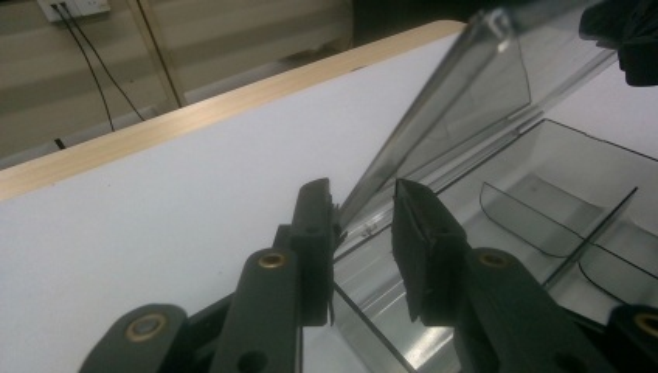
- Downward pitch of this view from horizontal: 42°
